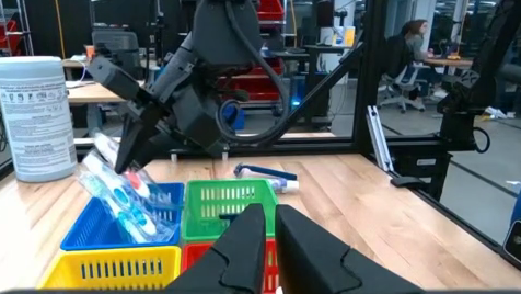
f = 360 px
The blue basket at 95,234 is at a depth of 39.4 centimeters.
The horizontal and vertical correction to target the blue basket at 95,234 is 17.0 centimeters to the left and 15.5 centimeters down.
